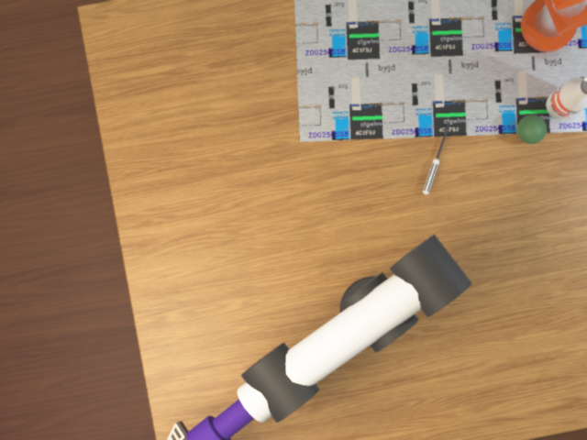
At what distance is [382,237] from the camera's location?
2.223 metres

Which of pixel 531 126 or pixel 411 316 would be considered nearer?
pixel 411 316

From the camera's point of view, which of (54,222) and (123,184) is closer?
(123,184)

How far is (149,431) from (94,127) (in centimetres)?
81.9

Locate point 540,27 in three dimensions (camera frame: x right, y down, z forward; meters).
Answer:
(0.479, -0.374, 2.179)

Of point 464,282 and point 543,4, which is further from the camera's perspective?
point 543,4

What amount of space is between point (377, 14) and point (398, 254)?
0.482 metres

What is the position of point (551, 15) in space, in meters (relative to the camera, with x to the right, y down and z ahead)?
(0.470, -0.373, 2.048)

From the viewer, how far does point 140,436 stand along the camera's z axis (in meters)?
2.962

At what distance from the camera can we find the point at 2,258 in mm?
2991

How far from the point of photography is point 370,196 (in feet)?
7.307

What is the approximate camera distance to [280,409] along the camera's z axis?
6.529ft

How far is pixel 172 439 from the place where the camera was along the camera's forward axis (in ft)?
6.809

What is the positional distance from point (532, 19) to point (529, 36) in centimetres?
3.3

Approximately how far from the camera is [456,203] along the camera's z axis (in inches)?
87.59

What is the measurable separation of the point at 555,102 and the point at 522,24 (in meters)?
0.182

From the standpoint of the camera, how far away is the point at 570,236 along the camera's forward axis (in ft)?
7.281

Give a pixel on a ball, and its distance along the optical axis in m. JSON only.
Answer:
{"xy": [531, 129], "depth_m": 2.174}
